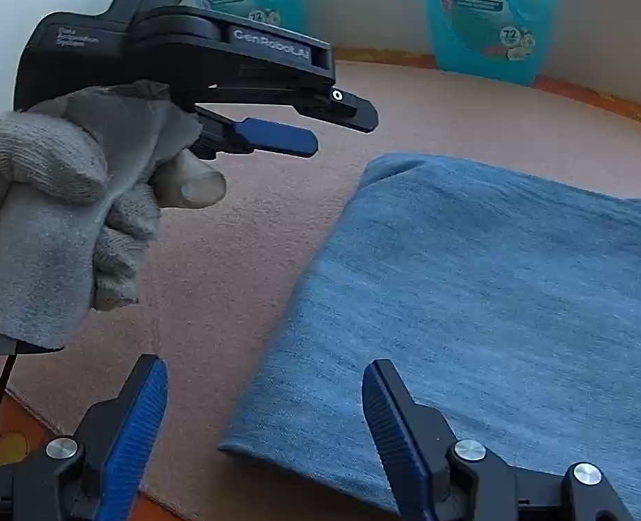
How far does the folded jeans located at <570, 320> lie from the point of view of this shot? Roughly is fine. 21 cm
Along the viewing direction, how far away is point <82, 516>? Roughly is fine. 6 cm
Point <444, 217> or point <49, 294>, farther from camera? Point <444, 217>
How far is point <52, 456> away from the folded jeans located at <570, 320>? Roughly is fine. 24 cm
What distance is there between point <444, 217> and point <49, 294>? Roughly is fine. 21 cm
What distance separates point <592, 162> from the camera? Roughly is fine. 35 cm
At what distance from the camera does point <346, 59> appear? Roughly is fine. 54 cm
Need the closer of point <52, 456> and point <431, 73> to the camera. Point <52, 456>
